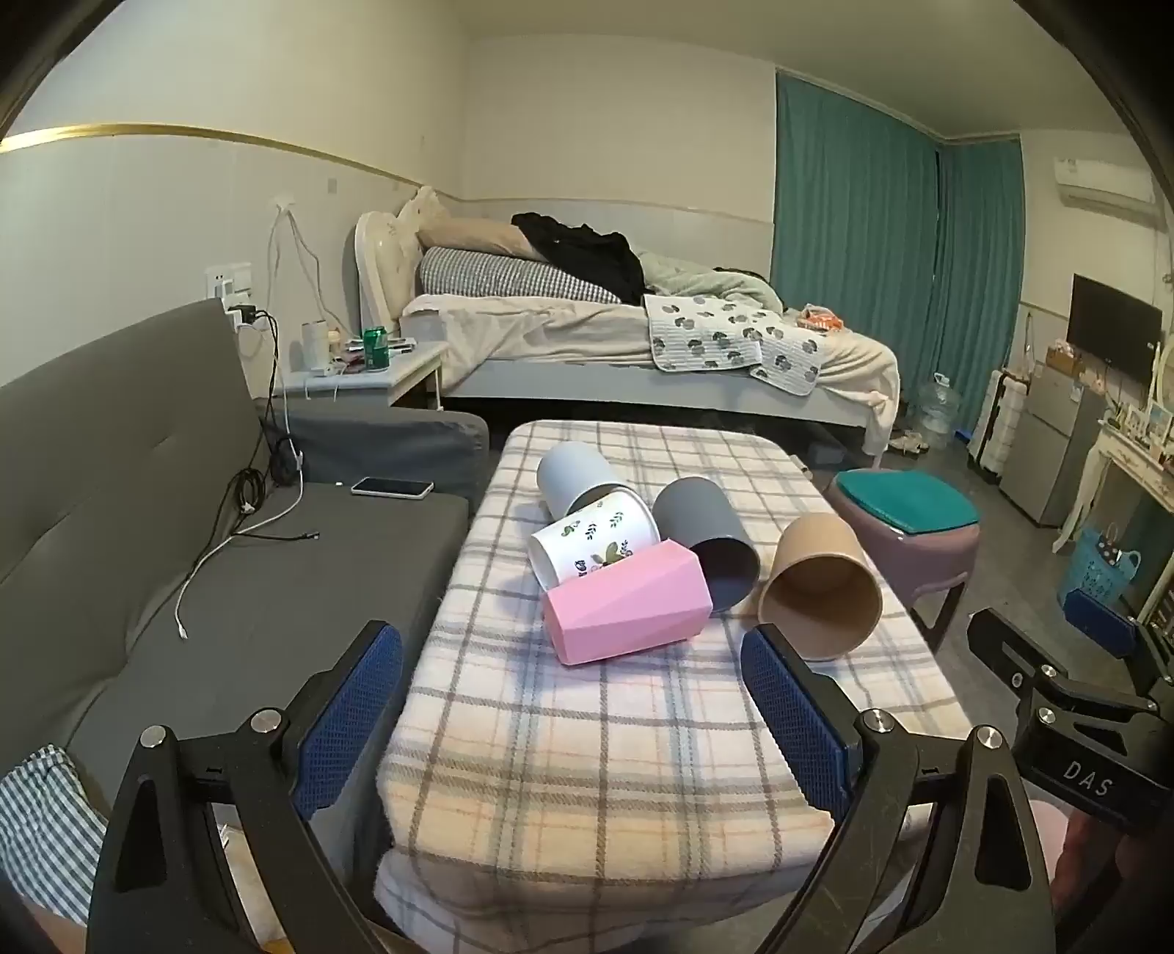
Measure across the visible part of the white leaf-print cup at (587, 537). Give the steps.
True size ≈ 9.1 cm
Endpoints: (532, 563), (649, 510)
Size in the image = √((649 - 532)² + (563 - 510)²) = 128 px
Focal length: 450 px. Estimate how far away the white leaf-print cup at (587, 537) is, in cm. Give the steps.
Distance = focal length × true size / size in the image = 450 × 9.1 / 128 = 32.0 cm
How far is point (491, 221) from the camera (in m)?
1.662
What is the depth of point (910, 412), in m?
2.464
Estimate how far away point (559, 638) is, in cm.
25.7
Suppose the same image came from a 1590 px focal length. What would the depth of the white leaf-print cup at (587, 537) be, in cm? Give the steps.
Distance = focal length × true size / size in the image = 1590 × 9.1 / 128 = 113.0 cm
